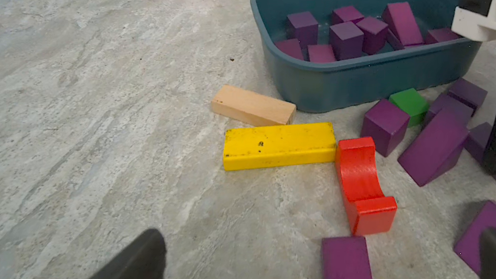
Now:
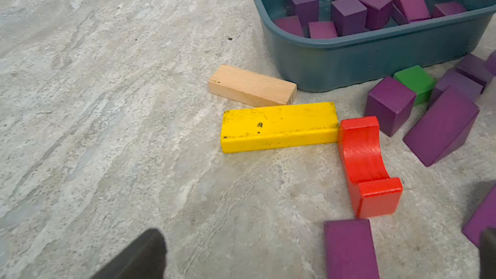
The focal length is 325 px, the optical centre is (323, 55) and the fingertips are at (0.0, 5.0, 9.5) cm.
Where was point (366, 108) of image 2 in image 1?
[363, 129]
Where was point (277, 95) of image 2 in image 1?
[277, 115]
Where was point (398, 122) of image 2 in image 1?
[393, 143]
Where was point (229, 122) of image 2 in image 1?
[231, 141]
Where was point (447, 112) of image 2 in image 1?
[440, 134]
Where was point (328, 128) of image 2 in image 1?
[326, 148]
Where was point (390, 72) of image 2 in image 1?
[385, 95]
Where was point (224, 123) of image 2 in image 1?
[226, 141]
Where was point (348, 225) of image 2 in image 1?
[344, 242]
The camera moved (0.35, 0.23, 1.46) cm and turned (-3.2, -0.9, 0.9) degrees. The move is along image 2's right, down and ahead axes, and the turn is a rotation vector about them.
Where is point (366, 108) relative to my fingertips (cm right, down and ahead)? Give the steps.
In image 1: (363, 129)
Lens distortion: small
With the camera's turn undone = (363, 129) rotated by (3.2, 0.9, -0.9) degrees = (369, 110)
Parallax in x = 369 - 366 = 3 px, too small to triangulate
Depth by eye ≈ 26.9 cm
Right of the camera ≈ 3.6 cm
Down from the camera ≈ 4.1 cm
Offset = (right, down, depth) - fingertips = (3.6, 4.1, 26.9) - (0.0, 5.0, 9.5) = (3.6, -0.9, 17.4) cm
Between the fingers? no
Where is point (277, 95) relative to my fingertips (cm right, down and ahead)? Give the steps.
In image 1: (277, 115)
Lens distortion: small
With the camera's turn undone = (277, 115) rotated by (3.2, 0.9, -0.9) degrees = (283, 97)
Parallax in x = 283 - 277 = 6 px, too small to triangulate
Depth by eye ≈ 27.3 cm
Right of the camera ≈ -3.9 cm
Down from the camera ≈ 3.2 cm
Offset = (right, down, depth) - fingertips = (-3.9, 3.2, 27.3) - (0.0, 5.0, 9.5) = (-3.9, -1.8, 17.8) cm
Between the fingers? no
